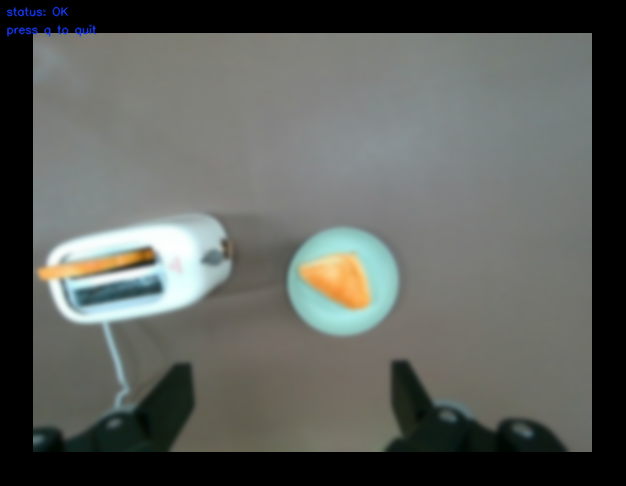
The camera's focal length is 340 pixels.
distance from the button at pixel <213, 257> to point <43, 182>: 40.1 cm
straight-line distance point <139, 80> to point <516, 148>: 67.6 cm
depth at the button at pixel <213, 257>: 48.0 cm
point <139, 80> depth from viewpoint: 58.2 cm
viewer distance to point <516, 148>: 59.4 cm
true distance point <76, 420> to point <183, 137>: 61.3 cm
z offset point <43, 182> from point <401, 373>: 48.5 cm
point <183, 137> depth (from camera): 59.6 cm
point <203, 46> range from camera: 57.3 cm
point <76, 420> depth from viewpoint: 68.1 cm
